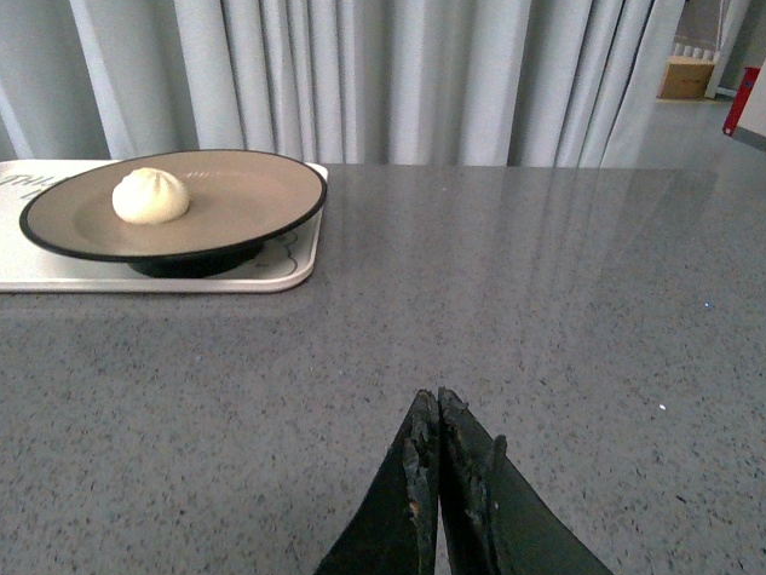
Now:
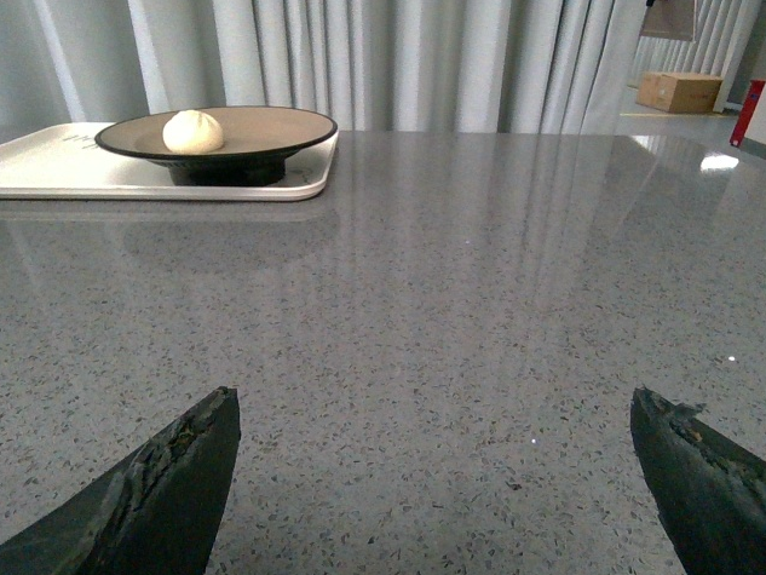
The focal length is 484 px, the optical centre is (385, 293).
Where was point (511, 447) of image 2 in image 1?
out of view
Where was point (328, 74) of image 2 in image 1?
[314, 101]
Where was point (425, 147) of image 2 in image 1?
[428, 190]
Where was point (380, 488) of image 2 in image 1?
out of view
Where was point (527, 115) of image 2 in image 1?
[540, 145]
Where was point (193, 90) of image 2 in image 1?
[157, 118]
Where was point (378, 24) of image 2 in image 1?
[371, 44]
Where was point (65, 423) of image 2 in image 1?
out of view
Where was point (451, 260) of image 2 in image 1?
[479, 404]
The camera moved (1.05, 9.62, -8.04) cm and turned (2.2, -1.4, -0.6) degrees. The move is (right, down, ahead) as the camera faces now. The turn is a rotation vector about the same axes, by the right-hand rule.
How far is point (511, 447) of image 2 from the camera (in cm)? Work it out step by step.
Same point in image 1: out of view, so can't triangulate
Depth by eye ≈ 19.8 cm
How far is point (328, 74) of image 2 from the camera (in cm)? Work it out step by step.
Same point in image 1: (314, 101)
Lens distortion: small
With the camera's turn undone = (314, 101) rotated by (-2.2, 1.4, 0.6) degrees = (329, 122)
Shift in y = 122 - 74 = 48 px
Pixels from centre = 122 - 293 = -171 px
Depth = (focal length · move down - pixels from centre · move ahead) / shift = (484 · 9.62 - (-171) · (-8.04)) / 48 = (4656.08 - 1374.84) / 48 = 3281.24 / 48 = 68.4 cm
